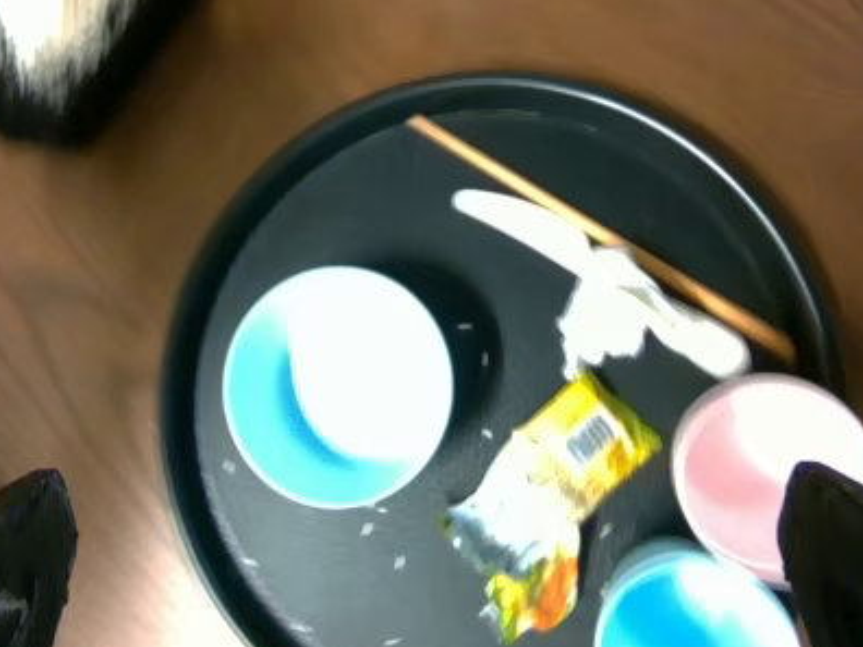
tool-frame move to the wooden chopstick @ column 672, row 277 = right: 5.1 inches, down: 3.4 inches, forward: 10.3 inches
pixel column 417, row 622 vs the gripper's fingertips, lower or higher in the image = lower
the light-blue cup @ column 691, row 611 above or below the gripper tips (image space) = below
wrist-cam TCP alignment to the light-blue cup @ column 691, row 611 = right: 4.3 inches, down: 6.8 inches
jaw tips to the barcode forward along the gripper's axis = 8.4 inches
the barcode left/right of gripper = right
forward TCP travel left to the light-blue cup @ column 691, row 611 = 5.0 inches
